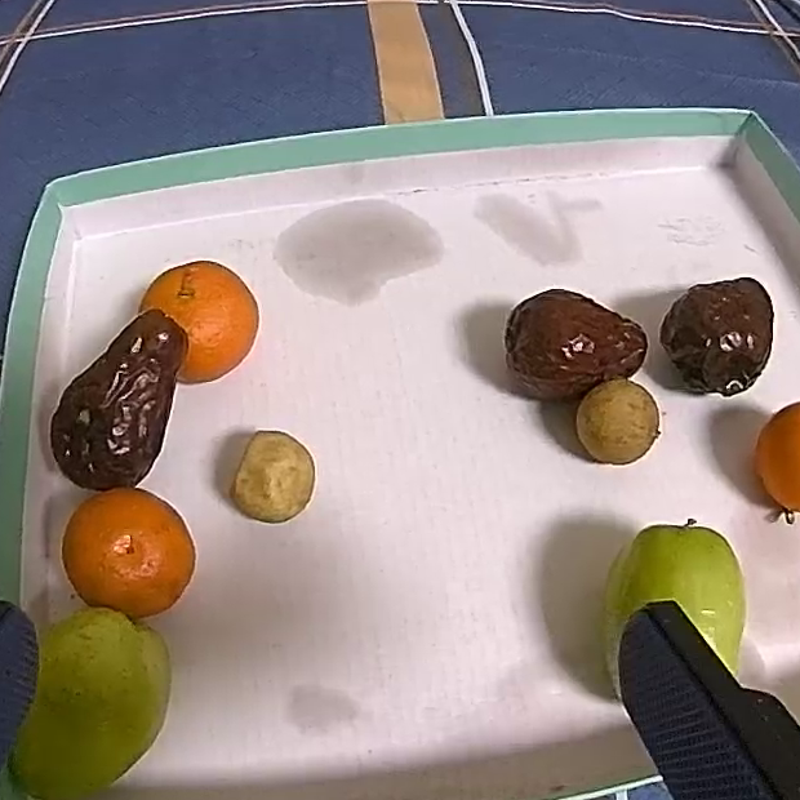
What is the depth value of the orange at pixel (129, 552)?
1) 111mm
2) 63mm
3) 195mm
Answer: 3
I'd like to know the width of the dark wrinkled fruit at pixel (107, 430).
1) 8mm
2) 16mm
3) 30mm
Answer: 3
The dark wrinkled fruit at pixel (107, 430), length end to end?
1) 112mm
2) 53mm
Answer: 2
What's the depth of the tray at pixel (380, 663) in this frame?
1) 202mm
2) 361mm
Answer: 1
